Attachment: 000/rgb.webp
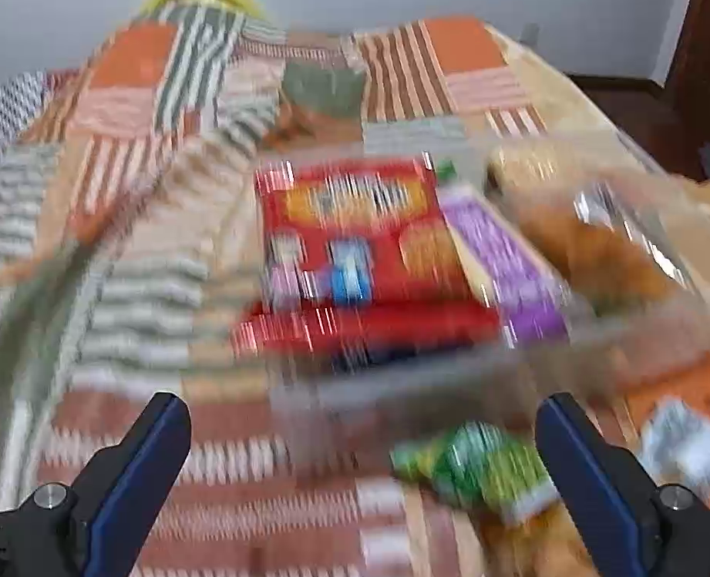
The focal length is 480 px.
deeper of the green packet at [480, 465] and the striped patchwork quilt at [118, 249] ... the striped patchwork quilt
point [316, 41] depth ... 71.9 cm
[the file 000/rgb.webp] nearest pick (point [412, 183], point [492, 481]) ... point [492, 481]
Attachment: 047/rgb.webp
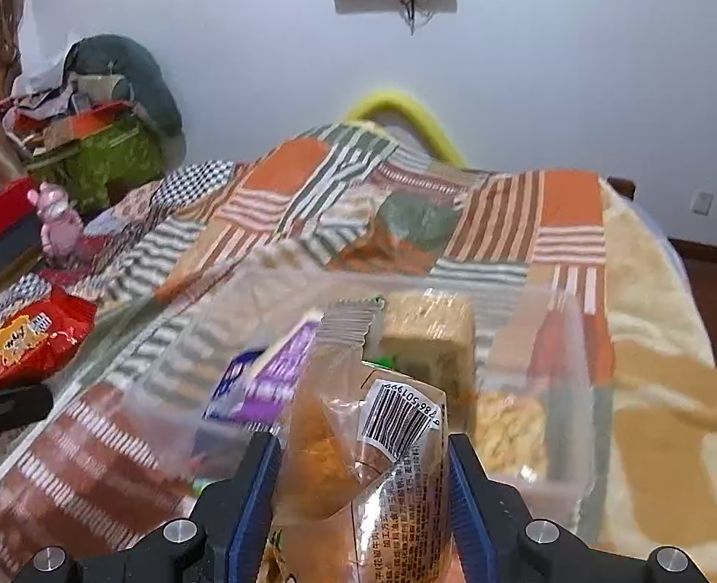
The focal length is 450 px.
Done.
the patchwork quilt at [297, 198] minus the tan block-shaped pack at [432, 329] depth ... 49.1 cm
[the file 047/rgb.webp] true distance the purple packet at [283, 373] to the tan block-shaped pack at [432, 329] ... 8.8 cm
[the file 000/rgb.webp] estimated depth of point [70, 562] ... 5.6 cm
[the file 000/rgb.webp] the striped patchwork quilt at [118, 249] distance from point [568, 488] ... 33.8 cm
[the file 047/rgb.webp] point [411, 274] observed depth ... 57.0 cm
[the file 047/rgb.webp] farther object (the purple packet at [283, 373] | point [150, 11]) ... point [150, 11]
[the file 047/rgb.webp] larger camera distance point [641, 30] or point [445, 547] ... point [641, 30]
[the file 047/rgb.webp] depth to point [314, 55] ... 147.4 cm
